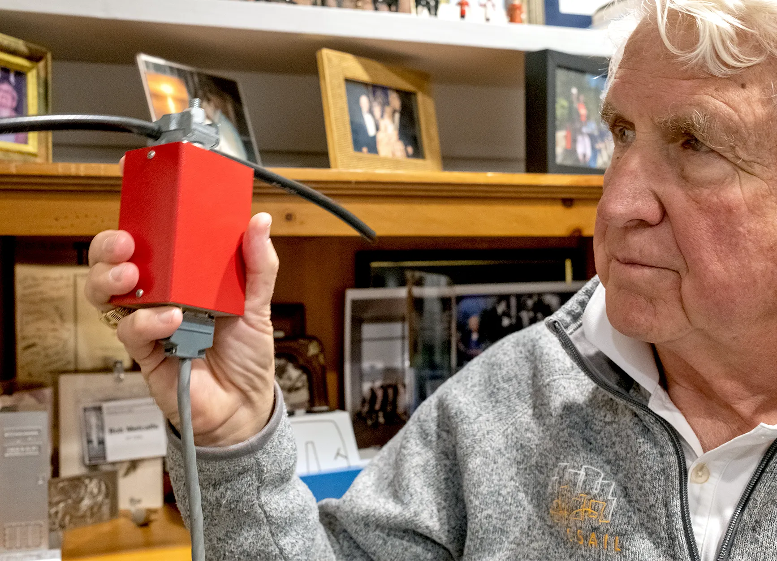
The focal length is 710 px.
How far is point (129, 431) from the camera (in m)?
1.152
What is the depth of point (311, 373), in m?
1.321
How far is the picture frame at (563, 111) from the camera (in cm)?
126.3
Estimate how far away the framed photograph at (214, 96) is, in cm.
114.3
